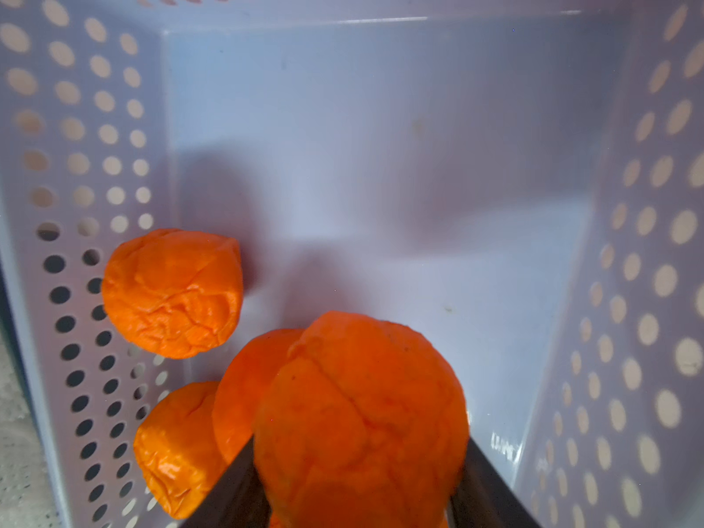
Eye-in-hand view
From the camera's point of view, how much farther is the spot at x=26, y=33 than the bare orange seen at x=361, y=412? No need to be exact.
6 cm
Of the spot at x=551, y=135 and the spot at x=122, y=347, which is a longer way from the camera?
The spot at x=122, y=347
Range to the spot at x=308, y=21? No need to be exact.
14 cm
Could you tell me how far apart the bare orange seen at x=361, y=412 and the spot at x=122, y=347 really are? No need to be exact.
19 cm
Depth ordering question: the spot at x=303, y=420 in front of the spot at x=438, y=102 relative to the camera? Write 1 for yes and 0 for no.
1
Checking: how far is the spot at x=100, y=375 from my camera right now? No need to be exact.
18 cm
